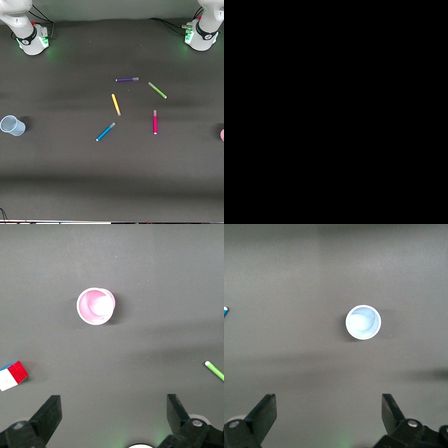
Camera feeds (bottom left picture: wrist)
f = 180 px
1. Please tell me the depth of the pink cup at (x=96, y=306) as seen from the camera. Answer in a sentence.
The estimated depth of the pink cup at (x=96, y=306) from the camera is 0.539 metres.
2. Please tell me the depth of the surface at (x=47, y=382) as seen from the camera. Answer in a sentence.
The estimated depth of the surface at (x=47, y=382) from the camera is 0.631 metres.
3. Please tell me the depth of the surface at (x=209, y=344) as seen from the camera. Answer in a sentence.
The estimated depth of the surface at (x=209, y=344) from the camera is 0.541 metres.
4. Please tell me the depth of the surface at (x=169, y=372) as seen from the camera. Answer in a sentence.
The estimated depth of the surface at (x=169, y=372) from the camera is 0.578 metres.
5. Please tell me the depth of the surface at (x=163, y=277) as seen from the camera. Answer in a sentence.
The estimated depth of the surface at (x=163, y=277) from the camera is 0.503 metres.
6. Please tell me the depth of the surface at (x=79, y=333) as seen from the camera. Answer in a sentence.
The estimated depth of the surface at (x=79, y=333) from the camera is 0.572 metres.
